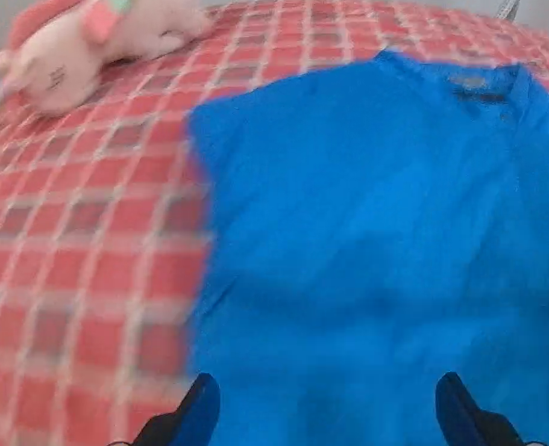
### Distance of the blue jacket near (447, 266) from the lens? [metres] A rough figure will do.
The camera is 0.20 metres from the blue jacket near (447, 266).

### Distance of the spot at (286, 424) from the lens? [metres] A rough figure will do.
The camera is 0.15 metres from the spot at (286, 424).

### Distance of the bed near (25, 266) from the lens? [metres] A rough figure will do.
The camera is 0.26 metres from the bed near (25, 266).

### Distance of the spot at (409, 185) from the lens? [metres] A rough figure will do.
The camera is 0.24 metres from the spot at (409, 185).

### Distance of the spot at (434, 162) from the lens? [metres] A rough figure will do.
The camera is 0.25 metres from the spot at (434, 162).

### Distance of the spot at (240, 97) from the lens? [metres] A rough figure will do.
The camera is 0.30 metres from the spot at (240, 97).

